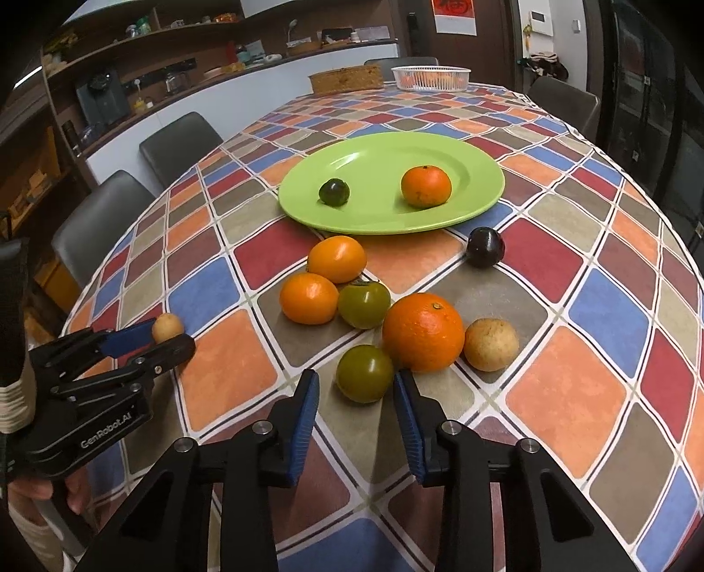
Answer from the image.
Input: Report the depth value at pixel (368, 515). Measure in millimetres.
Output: It's 94 mm away.
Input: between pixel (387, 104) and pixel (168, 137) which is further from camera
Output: Pixel (168, 137) is the farther one.
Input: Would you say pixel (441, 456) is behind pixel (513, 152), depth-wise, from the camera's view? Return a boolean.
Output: false
